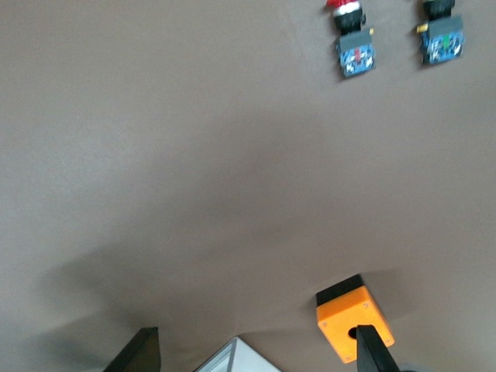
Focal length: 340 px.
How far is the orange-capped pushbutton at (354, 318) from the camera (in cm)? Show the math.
Physical size ≈ 7.5 cm
Opposite edges: (324, 334), (377, 307)
Size in the image = √((377 - 324)² + (334 - 307)²) = 59 px
Distance = focal length × physical size / size in the image = 340 × 7.5 / 59 = 43.2 cm
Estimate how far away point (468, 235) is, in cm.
43.6
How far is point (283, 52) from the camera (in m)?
0.368
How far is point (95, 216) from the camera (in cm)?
45.1
